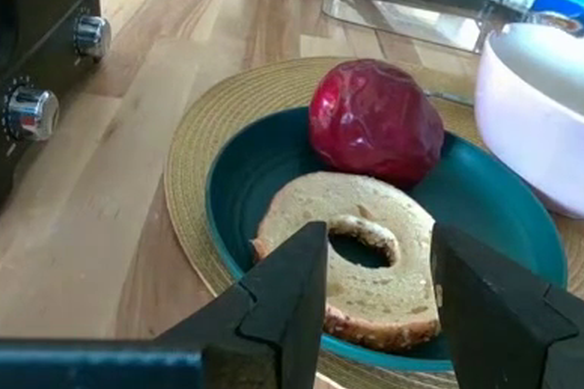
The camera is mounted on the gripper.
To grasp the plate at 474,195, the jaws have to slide right.
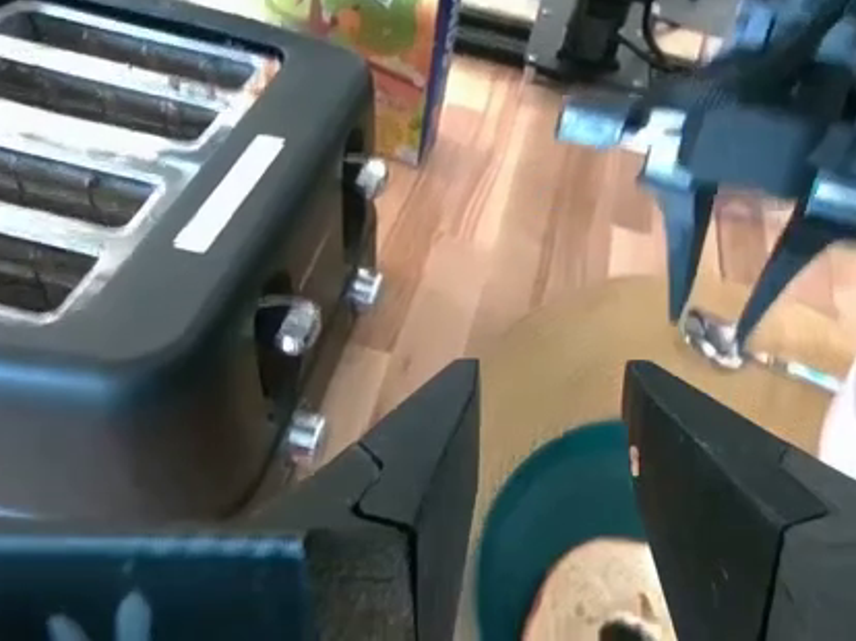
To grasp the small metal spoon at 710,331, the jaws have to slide right.
